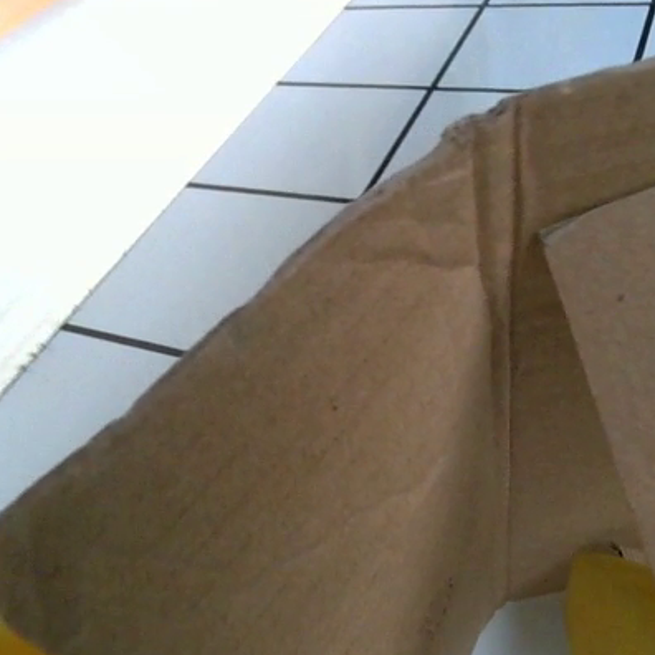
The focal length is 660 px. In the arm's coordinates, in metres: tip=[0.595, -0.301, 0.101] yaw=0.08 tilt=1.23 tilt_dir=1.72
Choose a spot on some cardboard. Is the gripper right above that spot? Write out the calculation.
Cardboard: at (341, 402)
Going straight down, the gripper lands at: (383, 587)
Error right in the image ≈ 0.003 m
Error up in the image ≈ 0.002 m
Image right, in the arm's axes = (cos(yaw), sin(yaw)) = (cos(0.08), sin(0.08)) = (0.997, 0.080)
Image up, in the arm's axes = (-sin(yaw), cos(yaw)) = (-0.080, 0.997)
Move = error right · image right + error up · image up = 0.003 · (0.997, 0.080) + 0.002 · (-0.080, 0.997) = (0.003, 0.002) m
Target = tip + move = (0.595, -0.301) + (0.003, 0.002) = (0.598, -0.299) m
Length of the move = √(0.003² + 0.002²) = 0.004 m
Lined up (within 0.02 m)? 0.004 < 0.02, so yes
